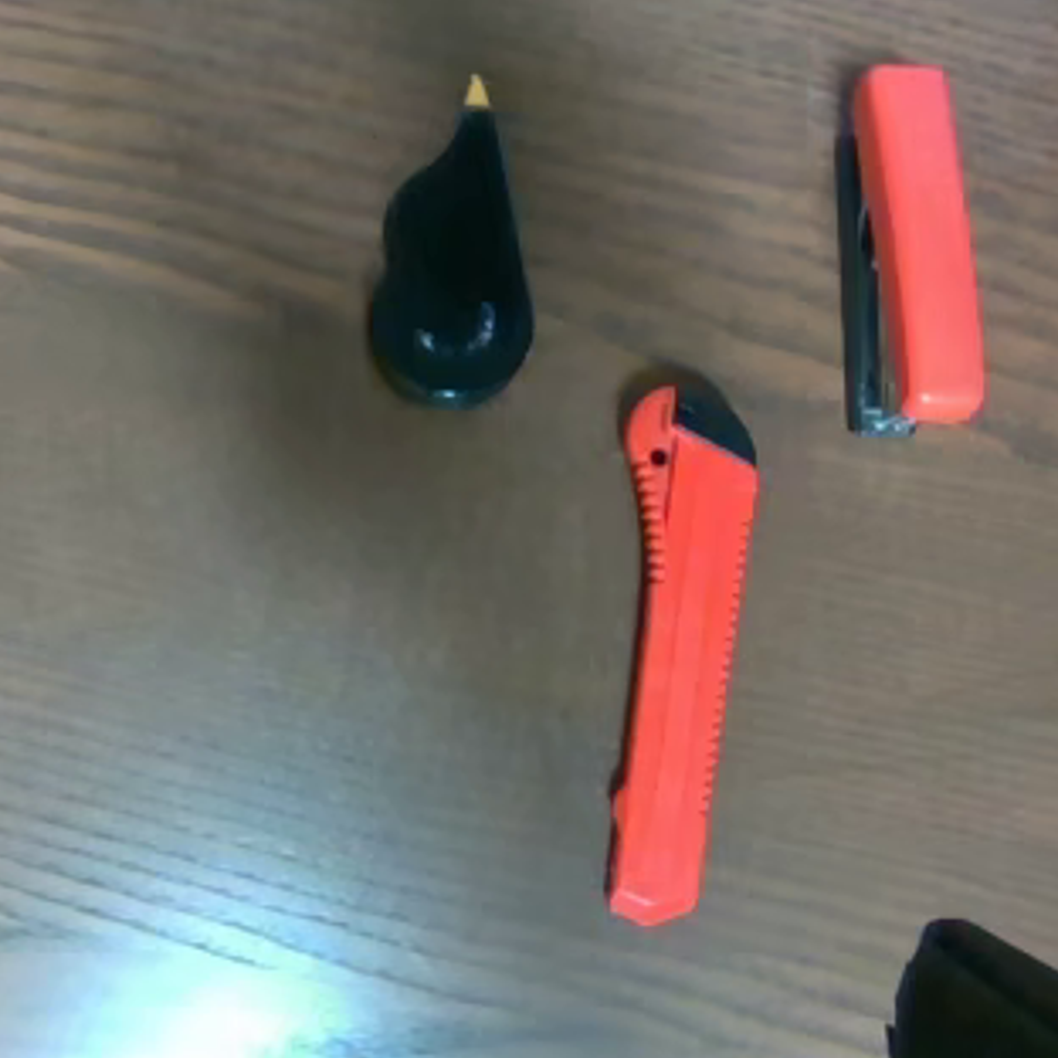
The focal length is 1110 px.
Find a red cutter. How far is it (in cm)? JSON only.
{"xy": [686, 439], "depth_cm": 30.6}
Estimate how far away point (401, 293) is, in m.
0.305
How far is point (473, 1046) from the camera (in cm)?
30.7
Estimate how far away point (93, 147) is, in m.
0.324
